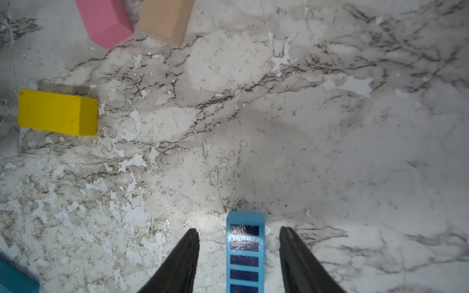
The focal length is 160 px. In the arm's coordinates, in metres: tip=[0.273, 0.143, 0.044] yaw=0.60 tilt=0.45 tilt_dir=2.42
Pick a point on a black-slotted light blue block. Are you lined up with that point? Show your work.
Black-slotted light blue block: pixel (244, 253)
Spot straight below the gripper: (239, 223)
Error right in the picture: about 0.004 m
Error up in the picture: about -0.021 m
Picture right, in the arm's axes = (cos(yaw), sin(yaw)) = (cos(0.60), sin(0.60)) = (0.825, 0.565)
Picture up, in the arm's axes = (-sin(yaw), cos(yaw)) = (-0.565, 0.825)
Move = error right * picture right + error up * picture up = 0.004 * (0.825, 0.565) + (-0.021) * (-0.565, 0.825) = (0.015, -0.015) m
Goal = tip + move = (0.273, 0.143) + (0.015, -0.015) = (0.288, 0.128) m
Length of the move = sqrt(0.015^2 + (-0.015)^2) = 0.021 m
Lined up (within 0.02 m)? 0.021 >= 0.02, so no
